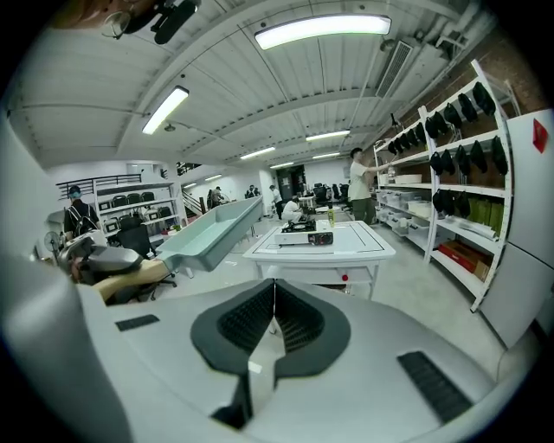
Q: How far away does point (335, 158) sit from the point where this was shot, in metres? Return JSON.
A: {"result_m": 4.795}
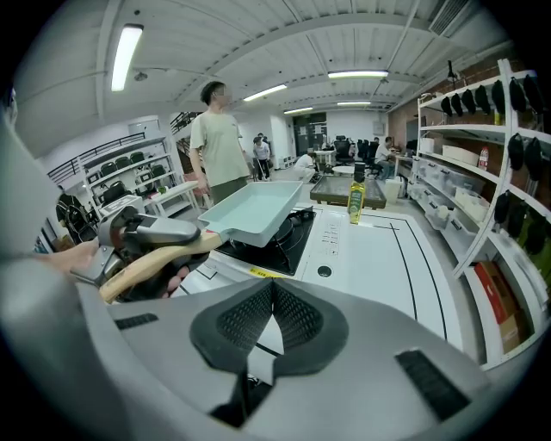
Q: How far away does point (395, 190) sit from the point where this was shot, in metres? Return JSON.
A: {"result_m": 1.948}
